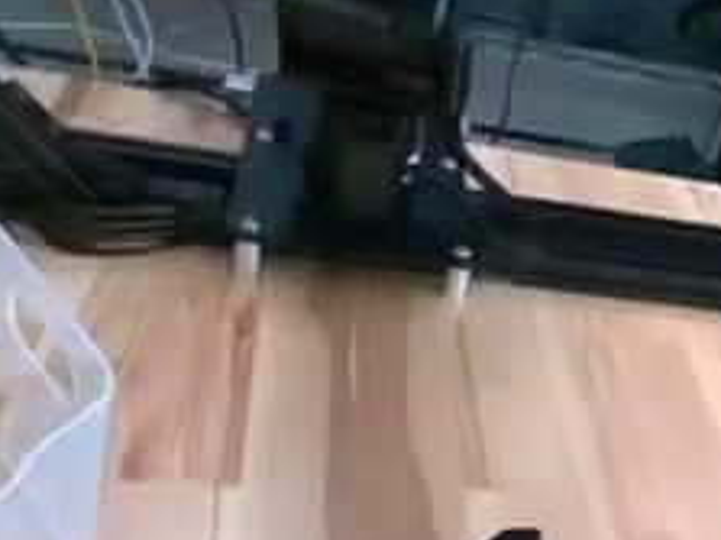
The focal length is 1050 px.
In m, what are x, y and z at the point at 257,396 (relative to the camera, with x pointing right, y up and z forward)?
(-0.042, -0.054, 0.471)

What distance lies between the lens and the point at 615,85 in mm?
3436

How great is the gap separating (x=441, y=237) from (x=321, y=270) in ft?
0.209

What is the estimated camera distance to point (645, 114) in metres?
3.249

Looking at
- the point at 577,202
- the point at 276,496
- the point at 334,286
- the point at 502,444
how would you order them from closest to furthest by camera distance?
the point at 276,496 < the point at 502,444 < the point at 334,286 < the point at 577,202

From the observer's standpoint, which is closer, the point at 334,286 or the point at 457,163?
the point at 334,286

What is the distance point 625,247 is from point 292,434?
25.6cm

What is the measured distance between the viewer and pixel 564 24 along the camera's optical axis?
3.618m

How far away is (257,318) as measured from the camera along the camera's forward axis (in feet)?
1.714

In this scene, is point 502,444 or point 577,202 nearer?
point 502,444

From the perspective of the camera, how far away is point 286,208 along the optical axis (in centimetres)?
56.8

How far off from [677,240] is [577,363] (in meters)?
0.149

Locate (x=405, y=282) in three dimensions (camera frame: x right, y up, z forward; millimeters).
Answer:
(25, -7, 568)

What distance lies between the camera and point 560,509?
429mm

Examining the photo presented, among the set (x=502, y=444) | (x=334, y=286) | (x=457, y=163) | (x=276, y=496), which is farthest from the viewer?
(x=457, y=163)

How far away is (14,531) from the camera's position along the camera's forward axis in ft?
1.087

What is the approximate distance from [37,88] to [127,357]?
270 mm

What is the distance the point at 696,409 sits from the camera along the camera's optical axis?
50.2 cm

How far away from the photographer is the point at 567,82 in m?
3.381

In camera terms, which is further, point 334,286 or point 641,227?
point 641,227

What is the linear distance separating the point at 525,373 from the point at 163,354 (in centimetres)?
16.4

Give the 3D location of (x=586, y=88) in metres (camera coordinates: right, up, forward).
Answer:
(0.720, 0.583, 3.362)

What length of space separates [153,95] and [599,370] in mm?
345
